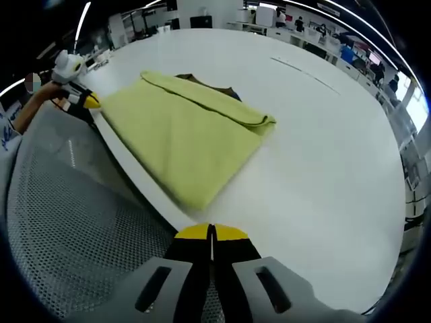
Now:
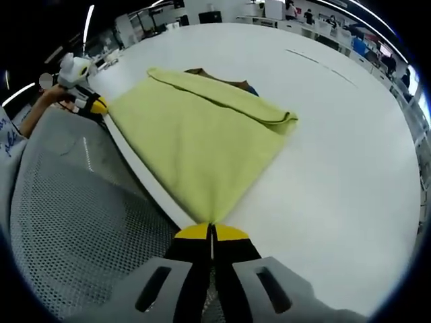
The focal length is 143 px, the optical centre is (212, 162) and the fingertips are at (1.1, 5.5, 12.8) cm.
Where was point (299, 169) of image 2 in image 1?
[275, 167]
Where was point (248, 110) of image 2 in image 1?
[231, 113]
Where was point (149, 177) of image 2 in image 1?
[140, 171]
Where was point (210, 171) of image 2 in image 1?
[193, 168]
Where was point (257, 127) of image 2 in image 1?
[239, 129]
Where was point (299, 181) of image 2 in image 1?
[275, 178]
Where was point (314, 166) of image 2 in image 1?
[290, 165]
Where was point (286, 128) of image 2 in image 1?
[265, 130]
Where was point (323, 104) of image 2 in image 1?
[303, 109]
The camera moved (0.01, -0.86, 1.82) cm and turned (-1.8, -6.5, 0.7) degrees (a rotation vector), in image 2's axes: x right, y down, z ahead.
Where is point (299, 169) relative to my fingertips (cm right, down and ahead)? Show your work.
Match in image 1: (275, 167)
Lens distortion: too large to triangulate
Estimated depth ≈ 14.2 cm
Right of the camera ≈ 9.9 cm
Down from the camera ≈ 0.8 cm
Offset = (right, down, depth) − fingertips = (9.9, 0.8, 14.2) − (1.1, 5.5, 12.8) = (8.8, -4.7, 1.4) cm
Between the fingers? no
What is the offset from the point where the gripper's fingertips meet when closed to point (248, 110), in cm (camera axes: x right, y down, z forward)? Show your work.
Match in image 1: (231, 113)
Lens distortion: small
With the camera's turn undone = (231, 113) rotated by (1.8, 6.5, -0.7) degrees = (248, 106)
Parallax in y = 106 − 110 = -4 px, too small to triangulate
Estimated depth ≈ 18.2 cm
Right of the camera ≈ 4.8 cm
Down from the camera ≈ -7.1 cm
Offset = (right, down, depth) − fingertips = (4.8, -7.1, 18.2) − (1.1, 5.5, 12.8) = (3.7, -12.6, 5.4) cm
Between the fingers? no
